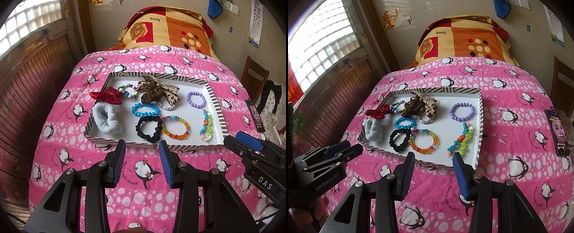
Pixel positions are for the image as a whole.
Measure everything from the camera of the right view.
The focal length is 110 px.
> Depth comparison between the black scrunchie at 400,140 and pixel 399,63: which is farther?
pixel 399,63
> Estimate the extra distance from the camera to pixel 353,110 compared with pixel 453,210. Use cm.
39.6
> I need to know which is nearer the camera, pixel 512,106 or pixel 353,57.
pixel 512,106
